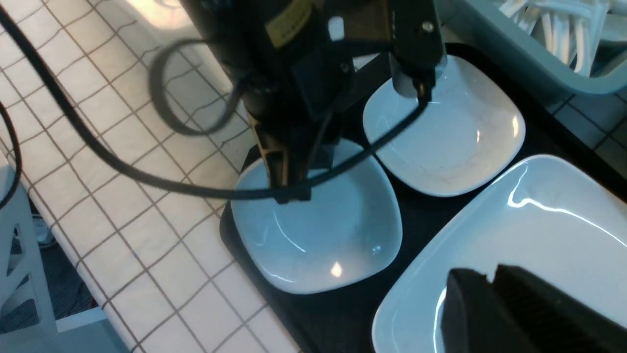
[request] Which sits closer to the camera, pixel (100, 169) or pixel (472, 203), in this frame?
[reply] Pixel (472, 203).
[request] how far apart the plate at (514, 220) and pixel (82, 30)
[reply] 19.2 inches.
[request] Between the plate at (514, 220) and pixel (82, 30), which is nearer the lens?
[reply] The plate at (514, 220).
